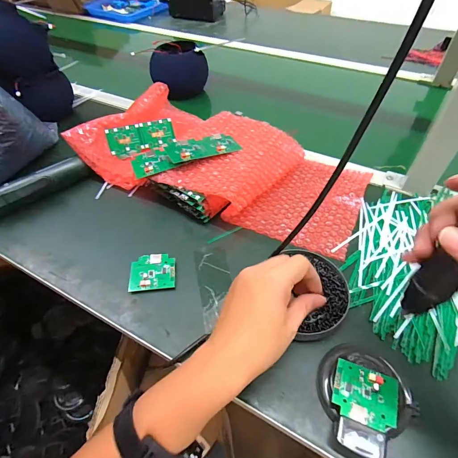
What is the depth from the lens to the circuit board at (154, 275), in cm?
41.3
